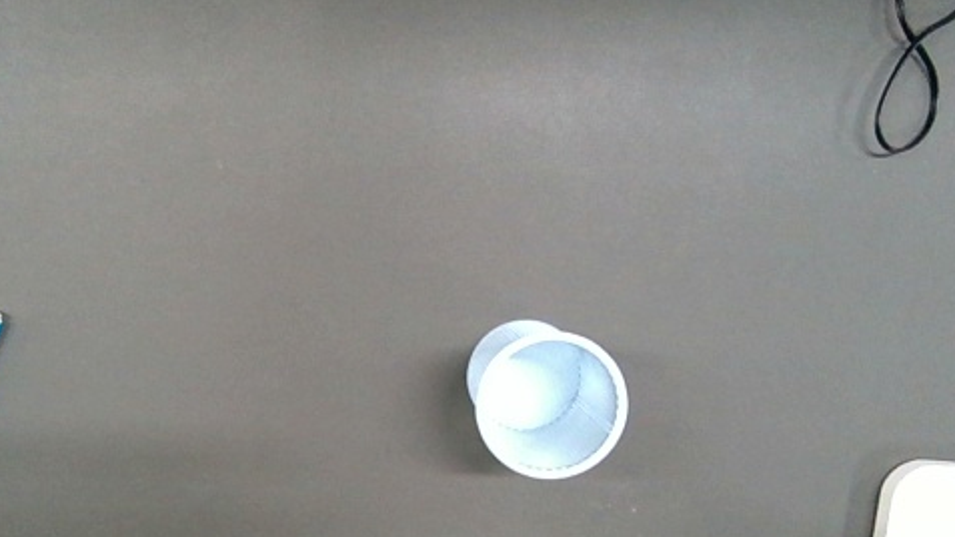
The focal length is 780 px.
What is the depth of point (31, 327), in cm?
55.8
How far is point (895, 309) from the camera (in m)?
0.541
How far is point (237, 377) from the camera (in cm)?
55.9
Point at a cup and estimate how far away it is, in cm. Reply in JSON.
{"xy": [549, 391], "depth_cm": 53.7}
